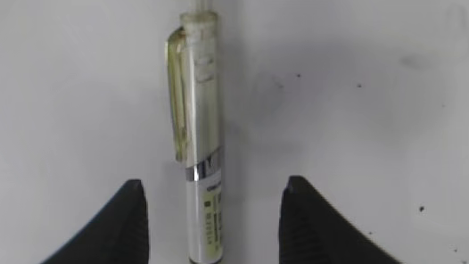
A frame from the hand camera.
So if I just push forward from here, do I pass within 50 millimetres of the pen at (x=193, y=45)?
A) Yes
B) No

A)

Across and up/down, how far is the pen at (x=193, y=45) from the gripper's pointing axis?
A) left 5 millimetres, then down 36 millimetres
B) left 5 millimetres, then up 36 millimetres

B)

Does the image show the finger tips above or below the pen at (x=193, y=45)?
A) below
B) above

A)

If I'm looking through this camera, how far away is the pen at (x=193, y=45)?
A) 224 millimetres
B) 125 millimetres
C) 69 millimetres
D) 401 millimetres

B)

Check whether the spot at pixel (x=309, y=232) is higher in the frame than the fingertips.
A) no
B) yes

A)

